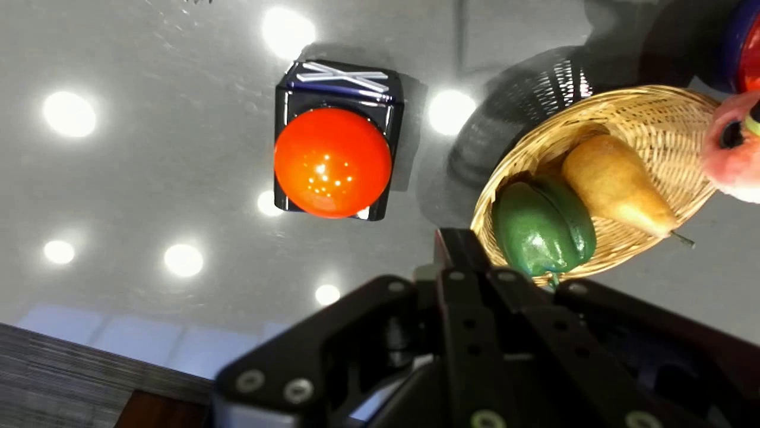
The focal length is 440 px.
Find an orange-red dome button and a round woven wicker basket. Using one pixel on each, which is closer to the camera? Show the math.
Orange-red dome button: pixel (331, 147), depth ~ 30.4 cm
Round woven wicker basket: pixel (653, 115), depth ~ 37.9 cm
Comparison: 30.4 < 37.9
Closer: orange-red dome button
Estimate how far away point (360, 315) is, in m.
0.106
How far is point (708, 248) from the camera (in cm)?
48.7
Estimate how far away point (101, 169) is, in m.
0.430
